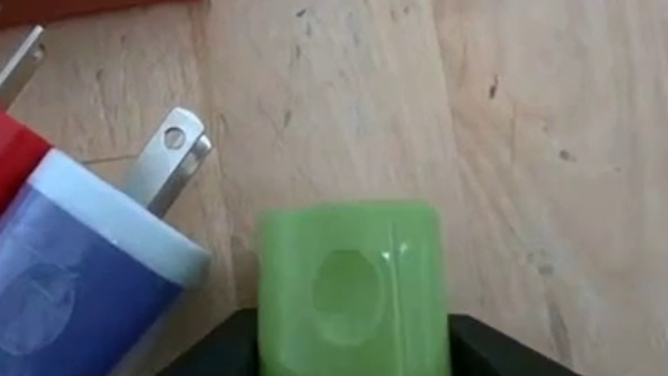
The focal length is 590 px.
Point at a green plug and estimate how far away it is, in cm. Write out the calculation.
Location: (353, 316)
Opposite edges: (257, 326), (447, 322)
Span in pixels = √((447 - 257)² + (326 - 322)²) = 190 px
Real span ≈ 2.8 cm
Distance from the camera = focal length · real span / span in pixels = 590 · 2.8 / 190 = 8.7 cm
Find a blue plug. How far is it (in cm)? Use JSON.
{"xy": [61, 305], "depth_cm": 8.3}
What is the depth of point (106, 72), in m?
0.114
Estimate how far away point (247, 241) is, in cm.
11.1
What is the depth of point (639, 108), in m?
0.118
